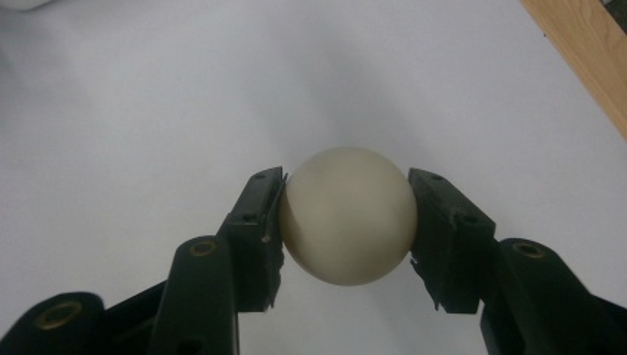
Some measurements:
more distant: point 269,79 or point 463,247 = point 269,79
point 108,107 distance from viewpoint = 24 cm
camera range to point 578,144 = 27 cm
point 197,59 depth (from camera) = 25 cm
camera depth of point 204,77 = 25 cm
